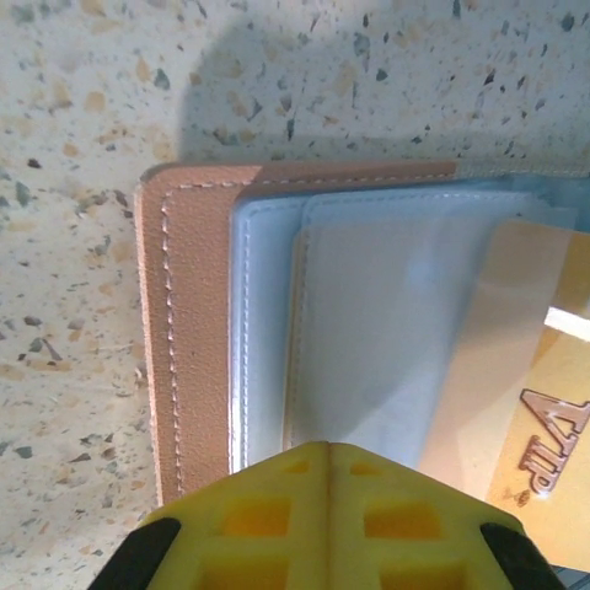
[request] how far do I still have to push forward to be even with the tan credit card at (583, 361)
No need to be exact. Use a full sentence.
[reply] The along-axis distance from the fingertips to the tan credit card at (583, 361) works out to 2 centimetres.
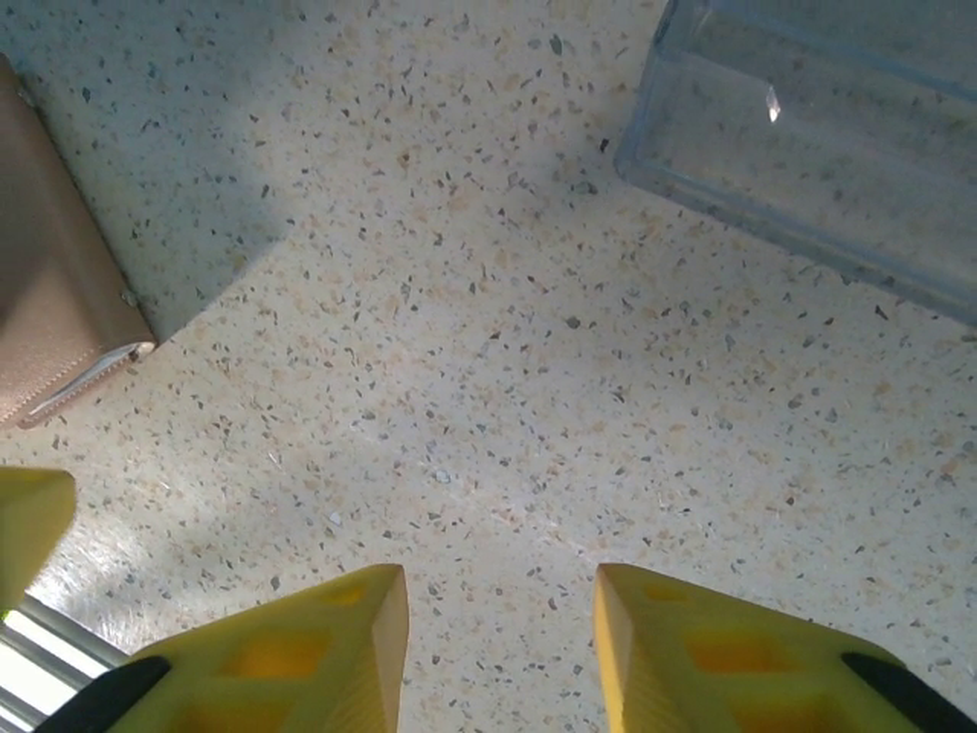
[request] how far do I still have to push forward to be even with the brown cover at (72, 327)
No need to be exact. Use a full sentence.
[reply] The along-axis distance from the fingertips to the brown cover at (72, 327) works out to 10 centimetres.
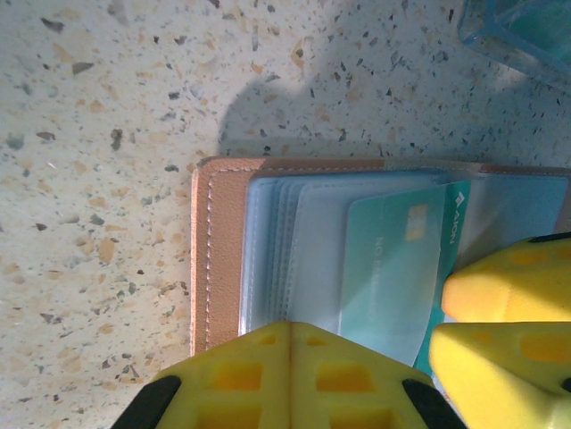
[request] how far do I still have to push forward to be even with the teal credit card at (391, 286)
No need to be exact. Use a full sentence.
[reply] The along-axis distance from the fingertips to the teal credit card at (391, 286) works out to 2 centimetres.
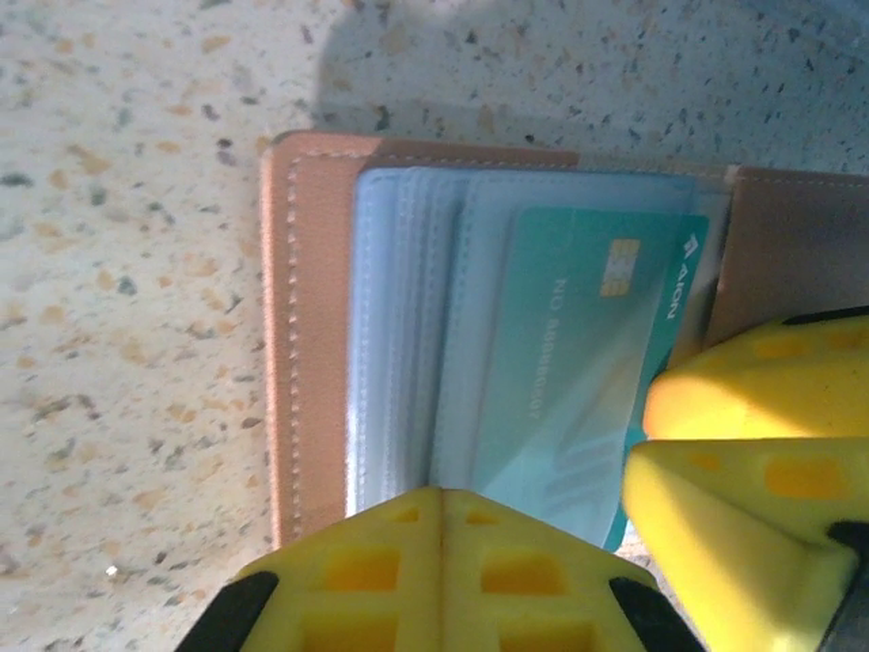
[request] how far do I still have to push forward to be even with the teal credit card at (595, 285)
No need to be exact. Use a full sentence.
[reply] The along-axis distance from the fingertips to the teal credit card at (595, 285) works out to 2 centimetres.
